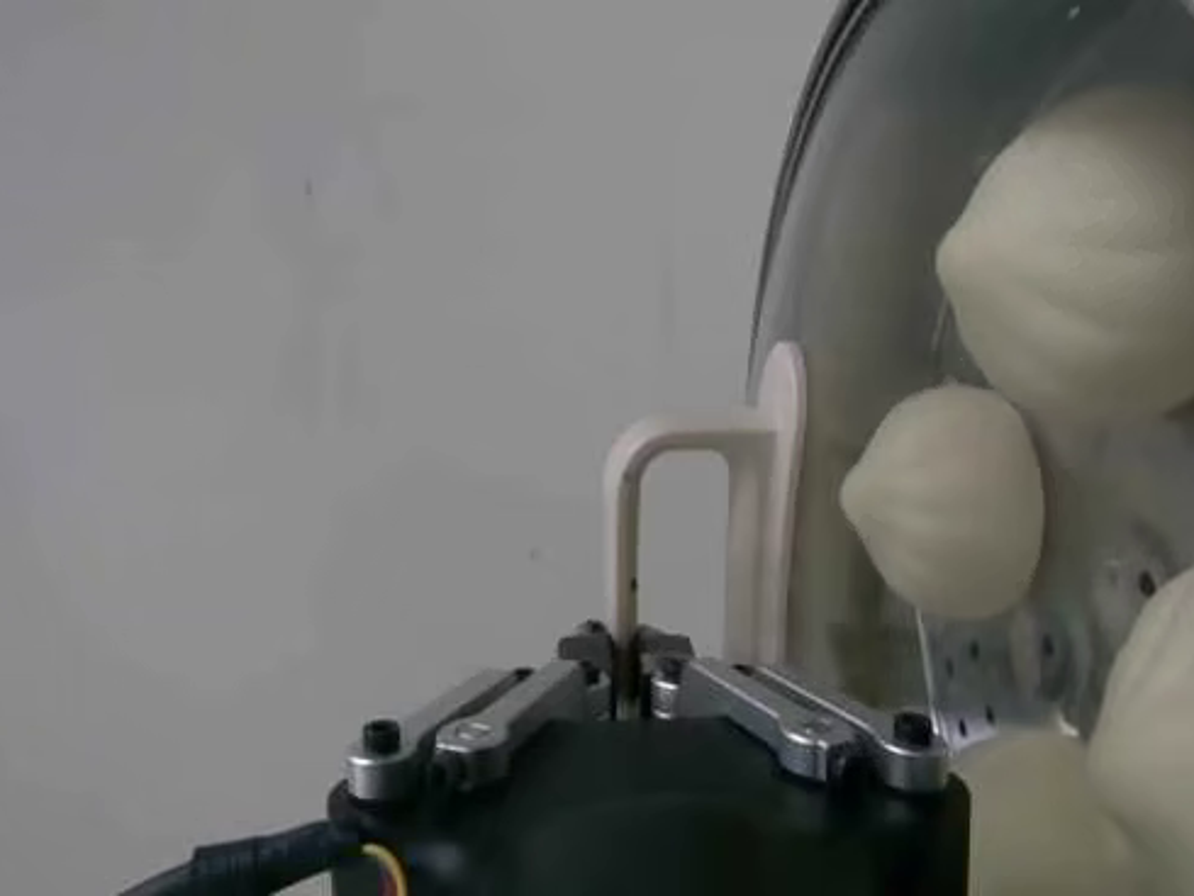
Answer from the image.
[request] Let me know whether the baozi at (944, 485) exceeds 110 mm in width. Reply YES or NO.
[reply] NO
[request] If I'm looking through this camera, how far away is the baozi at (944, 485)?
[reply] roughly 24.2 cm
